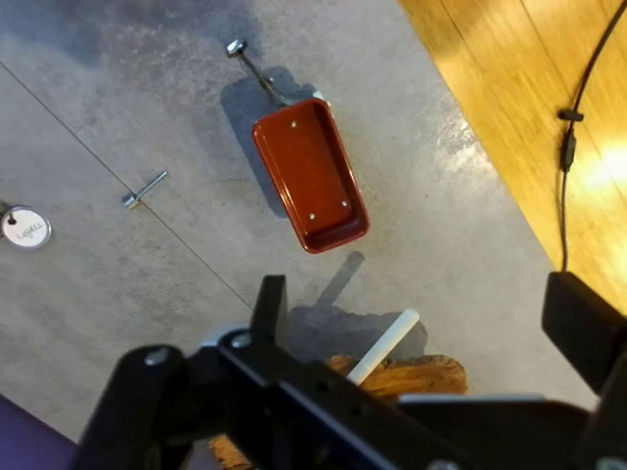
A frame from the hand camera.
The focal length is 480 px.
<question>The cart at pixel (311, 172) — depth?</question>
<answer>about 339 millimeters</answer>
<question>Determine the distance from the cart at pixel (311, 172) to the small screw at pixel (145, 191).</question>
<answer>about 121 millimeters</answer>
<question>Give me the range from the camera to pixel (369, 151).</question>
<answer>about 345 millimeters</answer>
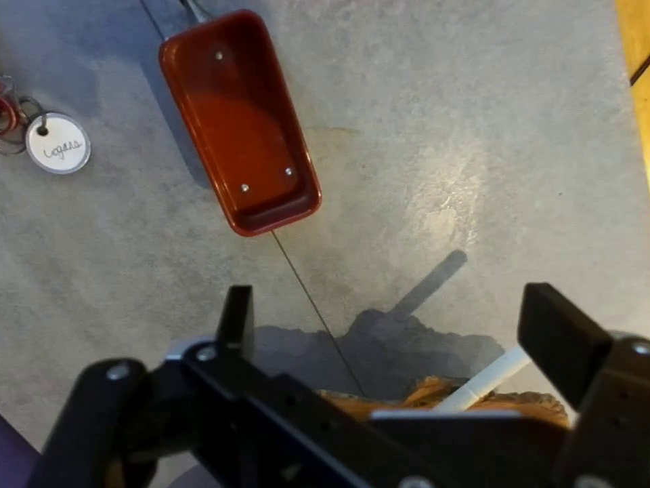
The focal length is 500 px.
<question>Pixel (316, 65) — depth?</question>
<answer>about 267 millimeters</answer>
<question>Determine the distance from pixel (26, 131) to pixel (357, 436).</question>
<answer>about 256 millimeters</answer>
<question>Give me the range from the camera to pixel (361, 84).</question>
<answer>about 274 millimeters</answer>
